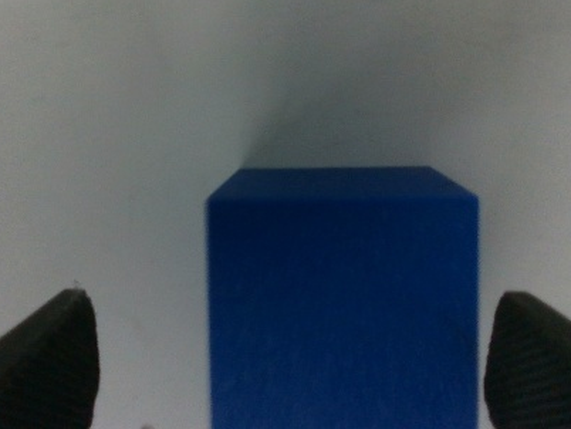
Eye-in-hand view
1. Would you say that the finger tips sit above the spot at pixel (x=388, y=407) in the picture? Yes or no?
Yes.
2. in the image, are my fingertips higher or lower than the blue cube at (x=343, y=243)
Lower.
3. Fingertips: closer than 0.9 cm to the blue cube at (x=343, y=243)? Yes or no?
No.
